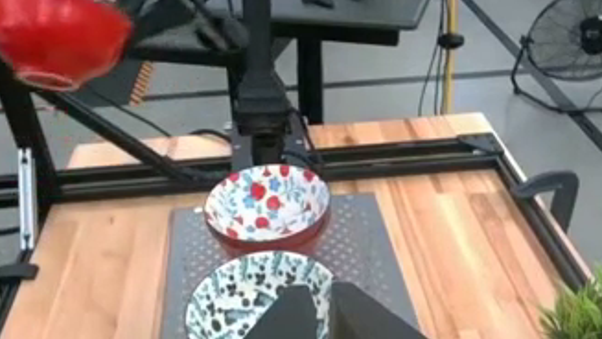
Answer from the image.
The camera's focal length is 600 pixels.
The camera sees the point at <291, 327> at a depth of 84 mm.
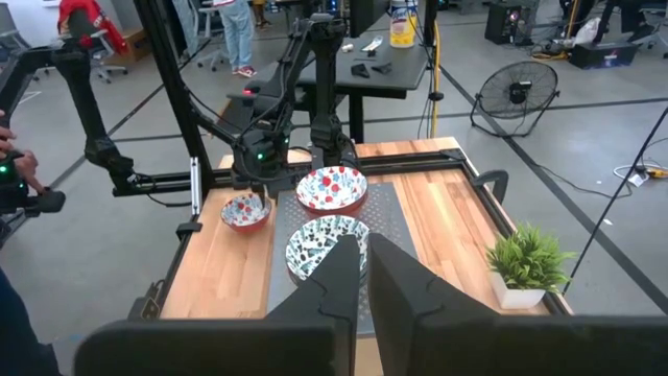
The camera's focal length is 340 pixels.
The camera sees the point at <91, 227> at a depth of 2176 mm.
